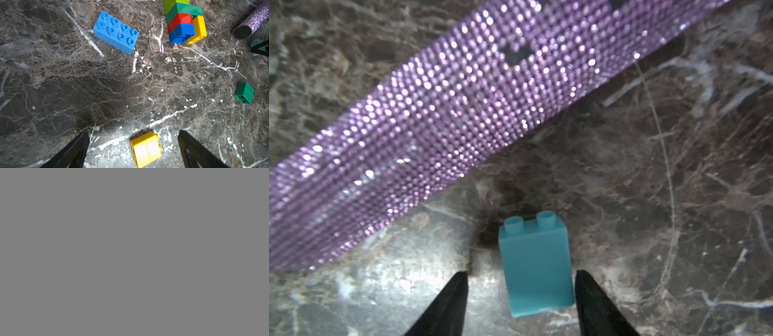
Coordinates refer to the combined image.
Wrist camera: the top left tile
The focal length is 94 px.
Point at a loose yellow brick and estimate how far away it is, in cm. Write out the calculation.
Pixel: (146, 149)
Edges: (133, 155), (159, 144)
Size in the image = sqrt((159 - 133)^2 + (155 - 144)^2) = 28 px
Real size: about 4.1 cm
Distance from the camera = focal length * real size / size in the image = 94 * 4.1 / 28 = 13.8 cm
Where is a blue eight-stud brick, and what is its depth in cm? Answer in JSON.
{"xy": [115, 31], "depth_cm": 14.2}
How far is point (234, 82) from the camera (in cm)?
24.2
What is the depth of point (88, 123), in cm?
13.3
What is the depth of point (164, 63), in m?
0.185
